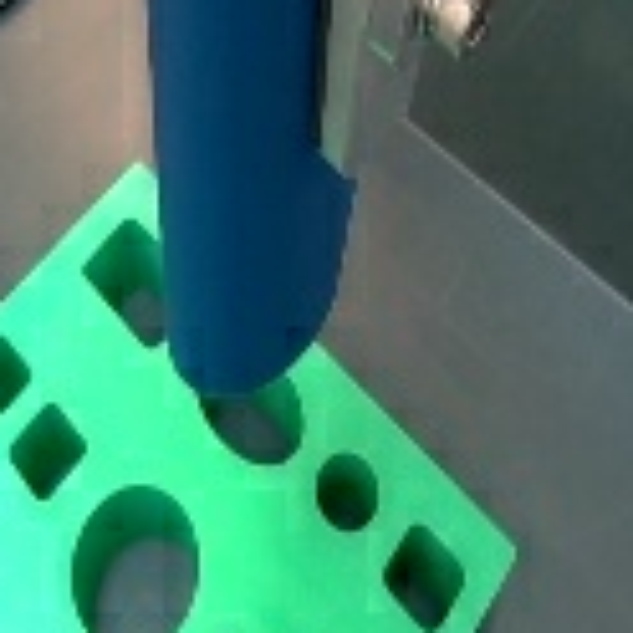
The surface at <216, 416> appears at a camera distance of 41cm.
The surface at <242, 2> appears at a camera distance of 11cm.
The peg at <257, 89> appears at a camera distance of 12cm.
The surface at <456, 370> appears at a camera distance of 43cm.
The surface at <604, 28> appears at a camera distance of 39cm.
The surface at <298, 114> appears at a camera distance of 13cm.
